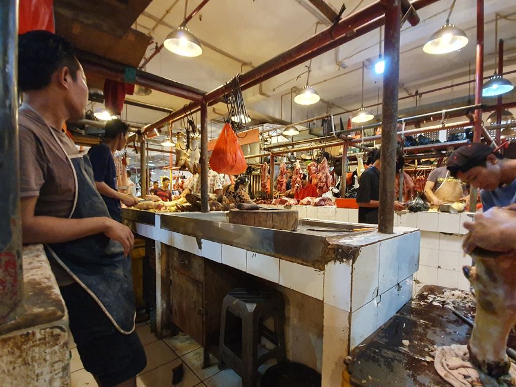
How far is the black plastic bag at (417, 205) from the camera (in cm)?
382.6
